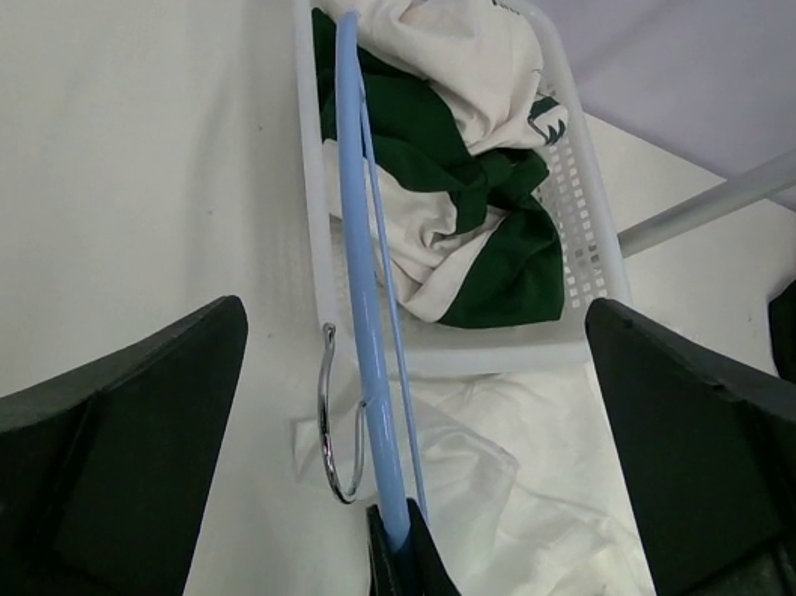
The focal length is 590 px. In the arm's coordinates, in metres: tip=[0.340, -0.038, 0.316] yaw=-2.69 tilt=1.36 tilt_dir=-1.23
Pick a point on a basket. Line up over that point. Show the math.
Basket: pixel (571, 193)
Where the gripper would land: (219, 450)
Gap right in the image ≈ 0.253 m
Gap up in the image ≈ 0.226 m
Image right, in the arm's axes = (cos(yaw), sin(yaw)) = (cos(-2.69), sin(-2.69)) = (-0.900, -0.436)
Image up, in the arm's axes = (-sin(yaw), cos(yaw)) = (0.436, -0.900)
Move = gap right · image right + gap up · image up = 0.253 · (-0.900, -0.436) + 0.226 · (0.436, -0.900) = (-0.129, -0.314) m
Goal = tip + move = (0.340, -0.038) + (-0.129, -0.314) = (0.211, -0.352) m
Distance to move = √((-0.129)² + (-0.314)²) = 0.339 m
Already lined up (within 0.02 m)? 0.339 ≥ 0.02, so no
